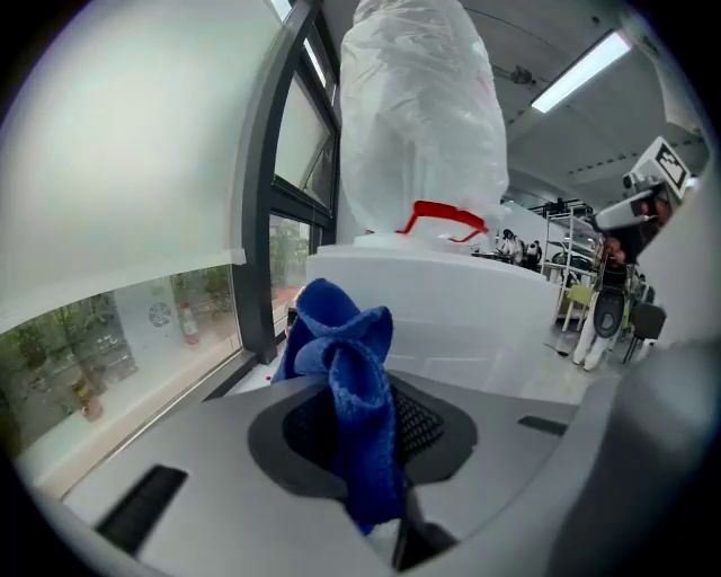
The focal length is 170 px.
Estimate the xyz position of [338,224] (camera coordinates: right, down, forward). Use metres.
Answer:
(-0.189, -0.539, 1.398)

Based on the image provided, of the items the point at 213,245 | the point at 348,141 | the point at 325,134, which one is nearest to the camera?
the point at 348,141

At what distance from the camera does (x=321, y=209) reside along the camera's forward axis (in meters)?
1.116

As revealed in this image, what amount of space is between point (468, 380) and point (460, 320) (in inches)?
3.09

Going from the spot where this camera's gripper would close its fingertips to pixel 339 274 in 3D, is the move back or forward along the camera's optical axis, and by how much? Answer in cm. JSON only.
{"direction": "forward", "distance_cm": 3.4}

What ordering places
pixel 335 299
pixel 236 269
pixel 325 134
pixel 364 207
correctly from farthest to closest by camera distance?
pixel 325 134 → pixel 236 269 → pixel 364 207 → pixel 335 299

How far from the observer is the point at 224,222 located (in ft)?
1.558

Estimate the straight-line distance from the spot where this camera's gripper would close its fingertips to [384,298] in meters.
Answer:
0.057

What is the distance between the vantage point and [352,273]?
14.2cm

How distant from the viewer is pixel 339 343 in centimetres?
8.8

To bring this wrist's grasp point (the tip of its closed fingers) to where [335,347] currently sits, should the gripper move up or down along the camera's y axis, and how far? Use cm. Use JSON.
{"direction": "up", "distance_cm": 2.1}

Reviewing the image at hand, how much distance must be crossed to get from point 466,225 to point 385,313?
17.0cm

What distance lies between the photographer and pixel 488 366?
0.149 meters

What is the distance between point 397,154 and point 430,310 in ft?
0.504

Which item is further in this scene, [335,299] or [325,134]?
[325,134]

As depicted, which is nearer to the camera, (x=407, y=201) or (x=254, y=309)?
(x=407, y=201)

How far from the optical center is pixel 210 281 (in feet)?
1.554

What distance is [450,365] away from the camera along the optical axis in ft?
0.500

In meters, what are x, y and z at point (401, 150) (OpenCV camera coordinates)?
(0.039, -0.132, 0.135)

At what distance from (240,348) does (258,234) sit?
465 millimetres

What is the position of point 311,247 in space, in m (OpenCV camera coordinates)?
(-0.420, -0.345, 1.400)

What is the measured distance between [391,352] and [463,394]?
0.094m

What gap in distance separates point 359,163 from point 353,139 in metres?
0.032

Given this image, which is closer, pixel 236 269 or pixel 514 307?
pixel 514 307

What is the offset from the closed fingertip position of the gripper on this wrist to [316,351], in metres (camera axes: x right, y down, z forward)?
(-0.032, -0.019, -0.023)

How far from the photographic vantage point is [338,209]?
1368mm

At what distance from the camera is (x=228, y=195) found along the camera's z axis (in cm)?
45.9
